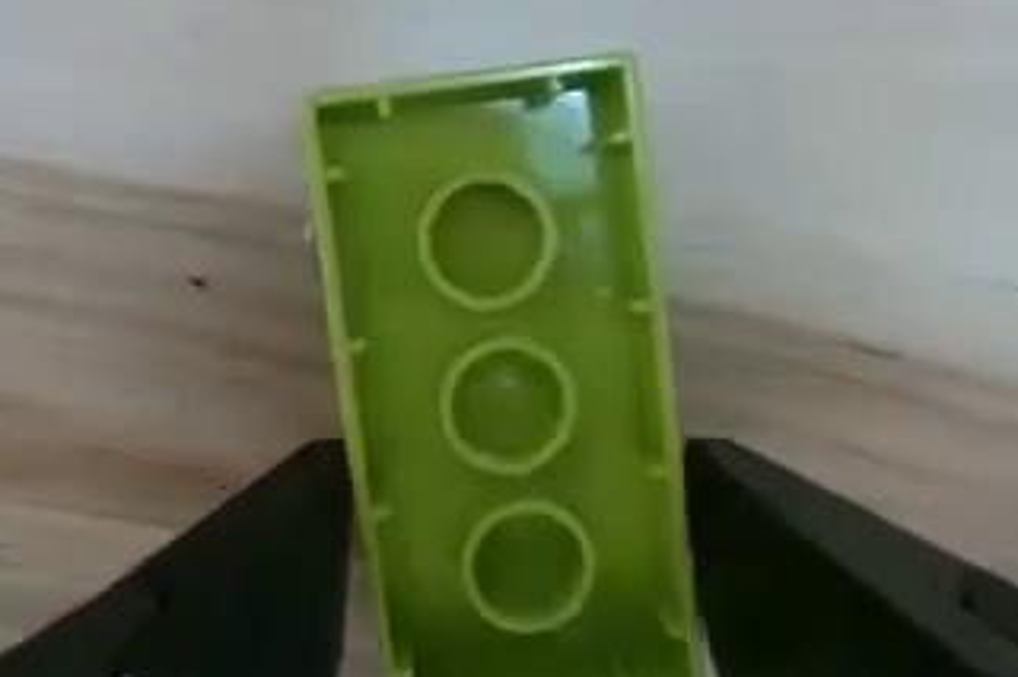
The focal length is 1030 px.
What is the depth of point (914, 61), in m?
0.111
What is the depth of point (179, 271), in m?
0.108
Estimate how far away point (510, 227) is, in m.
0.098
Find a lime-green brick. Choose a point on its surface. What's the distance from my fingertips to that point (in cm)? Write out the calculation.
Where the fingertips would meet: pixel (531, 488), depth ≈ 11.0 cm
Lime-green brick: pixel (481, 166), depth ≈ 9.7 cm
Forward = object depth - fingertip depth = 9.7 - 11.0 = -1.3 cm
Right of the fingertips ≈ -0.6 cm
Down from the fingertips ≈ -3.2 cm
Straight-line distance = √(forward² + right² + down²) = √((-1.3)² + (-0.6)² + (-3.2)²) = 3.5 cm
